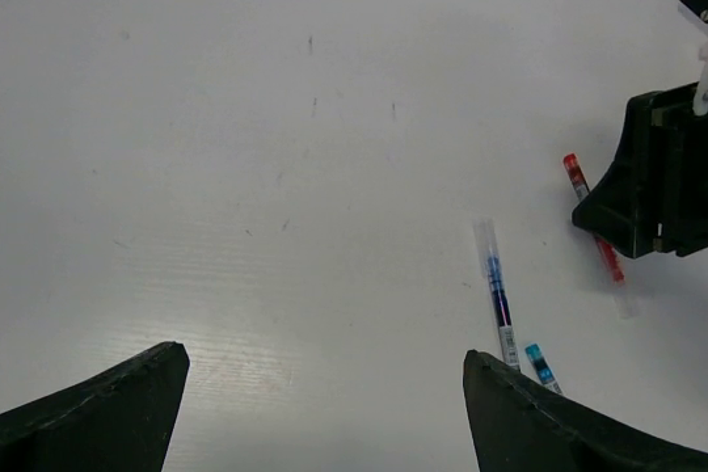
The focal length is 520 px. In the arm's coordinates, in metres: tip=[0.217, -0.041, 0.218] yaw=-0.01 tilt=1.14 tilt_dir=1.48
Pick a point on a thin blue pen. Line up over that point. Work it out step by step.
Thin blue pen: at (483, 227)
Where the gripper would land: (281, 400)
Error right in the image ≈ 0.151 m
Error up in the image ≈ 0.136 m
Image right, in the arm's axes = (cos(yaw), sin(yaw)) = (cos(-0.01), sin(-0.01)) = (1.000, -0.010)
Image up, in the arm's axes = (-sin(yaw), cos(yaw)) = (0.010, 1.000)
Move = error right × image right + error up × image up = 0.151 × (1.000, -0.010) + 0.136 × (0.010, 1.000) = (0.152, 0.134) m
Target = tip + move = (0.217, -0.041) + (0.152, 0.134) = (0.369, 0.093) m
Length of the move = √(0.152² + 0.134²) = 0.203 m
Already lined up (within 0.02 m)? 0.203 ≥ 0.02, so no
